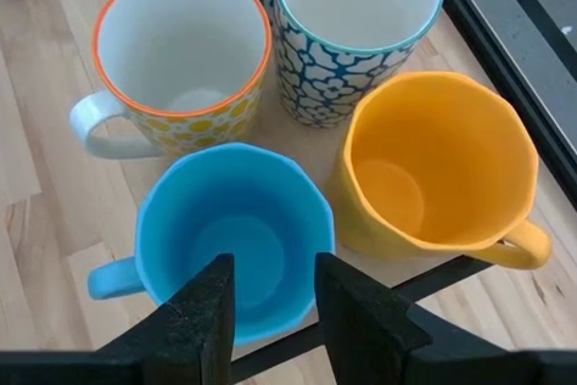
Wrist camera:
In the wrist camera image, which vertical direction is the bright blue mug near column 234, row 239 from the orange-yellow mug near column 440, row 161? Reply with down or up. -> Down.
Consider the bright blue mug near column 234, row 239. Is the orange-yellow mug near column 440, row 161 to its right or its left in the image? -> Right.
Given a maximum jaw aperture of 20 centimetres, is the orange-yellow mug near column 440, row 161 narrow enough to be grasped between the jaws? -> Yep.
